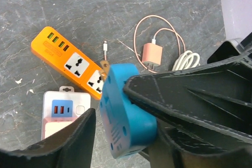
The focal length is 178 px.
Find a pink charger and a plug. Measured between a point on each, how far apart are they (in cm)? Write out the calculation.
Pink charger: pixel (151, 53), depth ≈ 39.8 cm
Plug: pixel (126, 110), depth ≈ 10.1 cm
Difference in the image plane ≈ 11.3 cm
Depth difference = 39.8 - 10.1 = 29.7 cm
Distance = sqrt(difference in the image plane^2 + depth difference^2) = sqrt(11.3^2 + 29.7^2) = 31.8 cm
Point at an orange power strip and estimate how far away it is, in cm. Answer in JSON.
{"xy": [68, 67], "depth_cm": 30.7}
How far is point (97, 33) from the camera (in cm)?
36.6
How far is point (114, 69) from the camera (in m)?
0.115
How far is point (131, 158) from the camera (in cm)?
39.5
